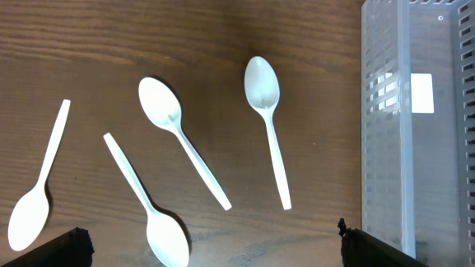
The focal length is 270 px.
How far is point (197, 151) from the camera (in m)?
0.300
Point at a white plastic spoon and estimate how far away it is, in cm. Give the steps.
Location: (262, 86)
Edge pixels: (255, 57), (286, 209)
Size in the image = √((286 − 255)² + (209 − 57)²) = 155 px
Real size ≈ 17.0 cm
Depth = focal length × real size / size in the image = 270 × 17.0 / 155 = 29.6 cm
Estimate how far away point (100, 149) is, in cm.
30.3
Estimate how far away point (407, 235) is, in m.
0.206
